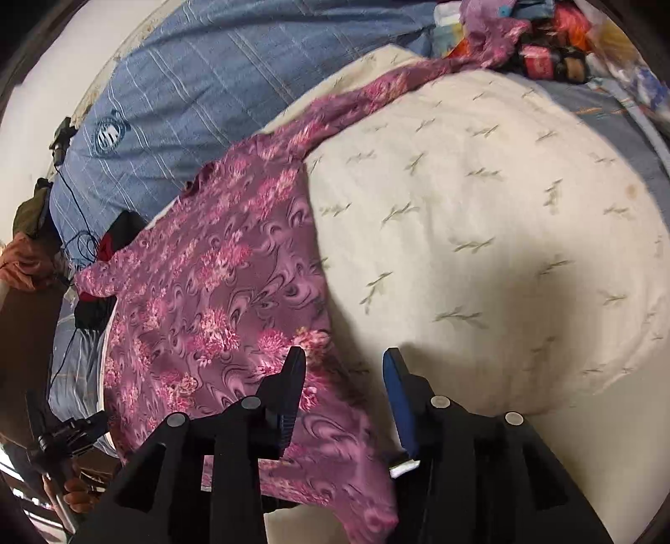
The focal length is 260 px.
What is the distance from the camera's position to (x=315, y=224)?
0.191 m

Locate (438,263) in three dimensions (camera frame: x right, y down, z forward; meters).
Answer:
(0.056, -0.013, 0.136)

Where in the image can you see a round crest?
(109, 133)

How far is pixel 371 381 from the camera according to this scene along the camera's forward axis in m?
0.135

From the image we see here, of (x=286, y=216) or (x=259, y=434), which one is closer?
(x=259, y=434)

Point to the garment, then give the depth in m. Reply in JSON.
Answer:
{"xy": [218, 285], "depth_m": 0.208}

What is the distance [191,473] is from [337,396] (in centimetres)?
9.7

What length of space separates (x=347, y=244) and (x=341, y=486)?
153 mm

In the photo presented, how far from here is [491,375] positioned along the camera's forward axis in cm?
10.8

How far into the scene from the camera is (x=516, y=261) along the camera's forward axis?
11.8 cm

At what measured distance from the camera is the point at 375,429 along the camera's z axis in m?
0.126

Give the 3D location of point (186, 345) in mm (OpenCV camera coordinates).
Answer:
(-143, 56, 206)

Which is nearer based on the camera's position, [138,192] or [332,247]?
[332,247]

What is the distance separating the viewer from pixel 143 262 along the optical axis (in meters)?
0.370

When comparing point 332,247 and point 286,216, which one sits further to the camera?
point 286,216

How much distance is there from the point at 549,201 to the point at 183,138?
1.945 ft

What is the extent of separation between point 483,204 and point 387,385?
0.120 m

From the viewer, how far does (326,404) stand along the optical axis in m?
0.134

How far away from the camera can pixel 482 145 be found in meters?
0.147
